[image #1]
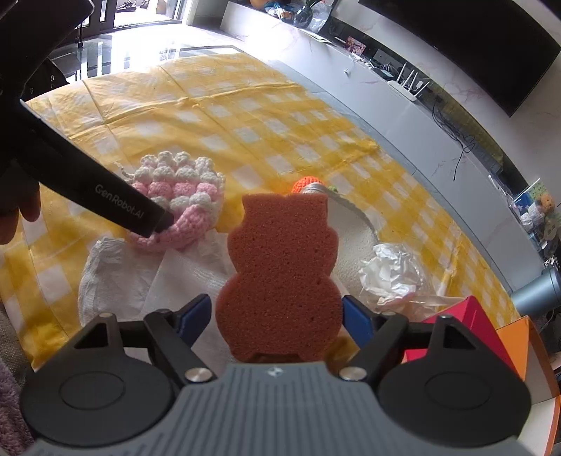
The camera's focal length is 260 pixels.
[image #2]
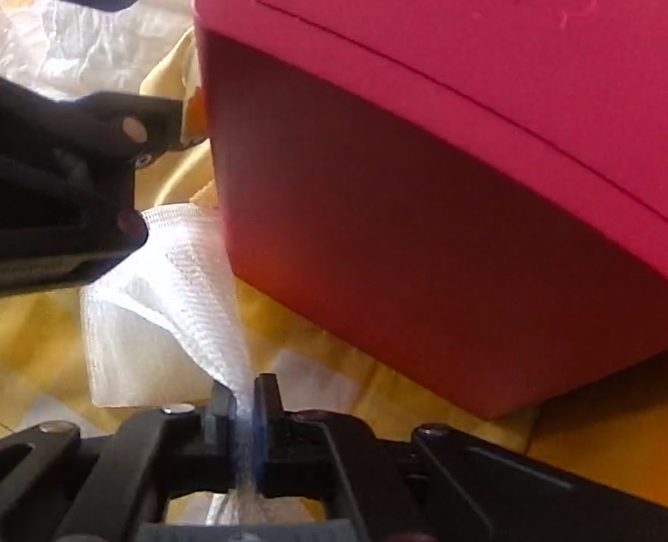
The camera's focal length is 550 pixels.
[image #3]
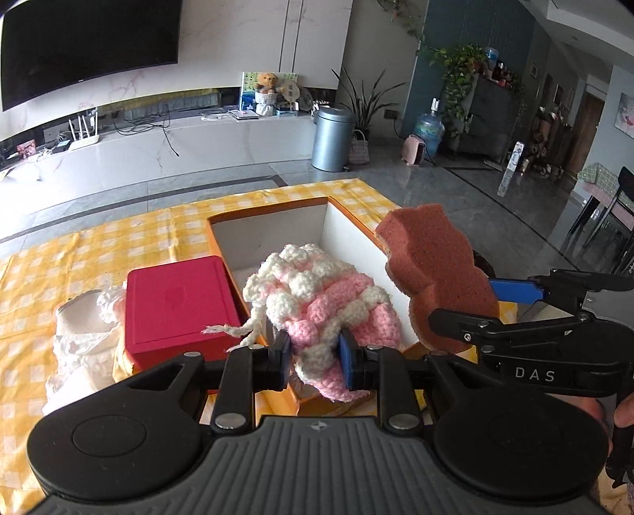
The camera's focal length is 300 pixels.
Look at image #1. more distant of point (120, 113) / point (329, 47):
Point (329, 47).
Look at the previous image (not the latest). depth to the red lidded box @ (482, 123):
10.1 cm.
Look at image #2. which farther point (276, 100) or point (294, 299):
Point (294, 299).
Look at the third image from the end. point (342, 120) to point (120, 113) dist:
39.6 cm.
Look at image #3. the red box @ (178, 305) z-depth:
25.7 cm.
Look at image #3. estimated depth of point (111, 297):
29.1 cm.
